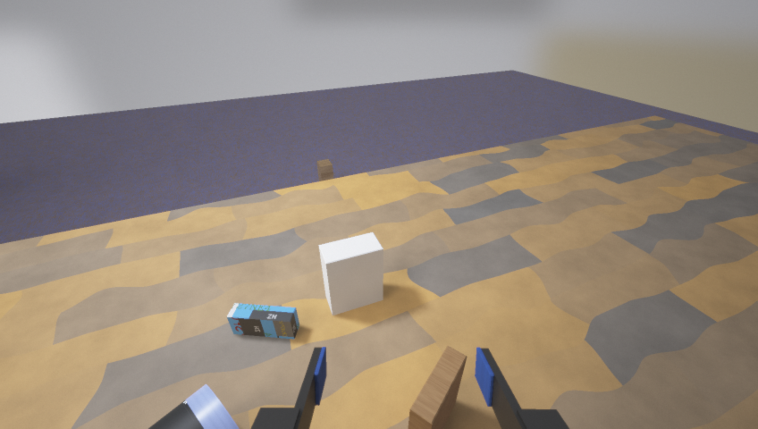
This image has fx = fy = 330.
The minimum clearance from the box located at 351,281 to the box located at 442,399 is 11.8 cm.
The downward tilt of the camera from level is 34 degrees.
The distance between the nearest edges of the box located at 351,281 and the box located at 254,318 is 3.6 cm.
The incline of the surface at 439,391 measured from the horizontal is 0 degrees.
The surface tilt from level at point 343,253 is 1 degree.
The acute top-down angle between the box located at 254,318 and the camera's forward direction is 84 degrees.
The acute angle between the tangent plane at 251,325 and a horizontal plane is 90 degrees.
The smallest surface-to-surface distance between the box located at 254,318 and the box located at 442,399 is 14.7 cm.
